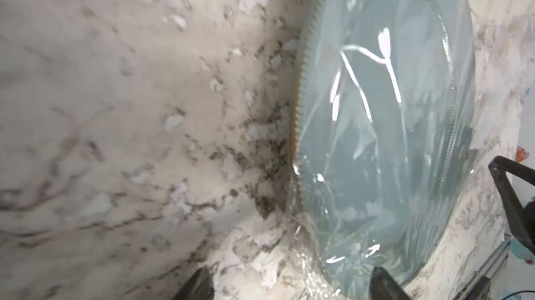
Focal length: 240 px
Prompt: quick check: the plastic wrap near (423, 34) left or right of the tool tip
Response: Right, judging by the image.

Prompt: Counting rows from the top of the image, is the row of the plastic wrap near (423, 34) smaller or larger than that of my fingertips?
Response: The row number is smaller for the plastic wrap near (423, 34).

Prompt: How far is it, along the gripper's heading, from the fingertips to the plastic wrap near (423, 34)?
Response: That'd be 8.9 cm.

